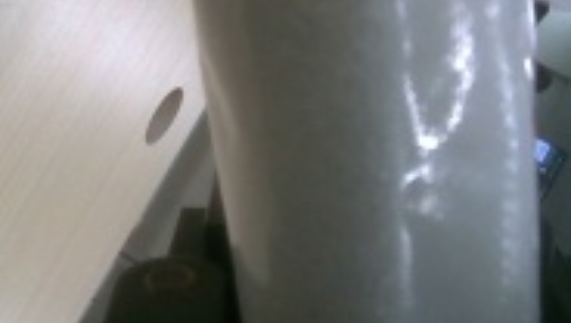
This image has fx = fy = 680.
depth of pixel (x=445, y=172)
Answer:
roughly 2.4 in
Pixel (x=442, y=63) from pixel (x=445, y=172), distance?
Answer:
roughly 0.4 in
Pixel (x=386, y=253) is how far from pixel (x=103, y=128)?
Answer:
roughly 15.5 in
